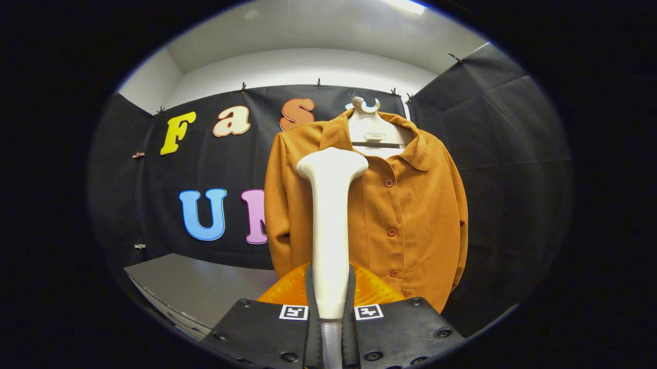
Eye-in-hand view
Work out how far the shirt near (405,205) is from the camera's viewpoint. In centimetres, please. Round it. 29 centimetres.
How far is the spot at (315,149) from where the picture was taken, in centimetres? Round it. 30 centimetres.
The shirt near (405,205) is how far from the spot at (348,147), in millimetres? 155 millimetres.
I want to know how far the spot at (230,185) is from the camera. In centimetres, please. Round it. 74 centimetres.
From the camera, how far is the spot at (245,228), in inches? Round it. 29 inches.
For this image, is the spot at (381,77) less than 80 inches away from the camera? Yes.
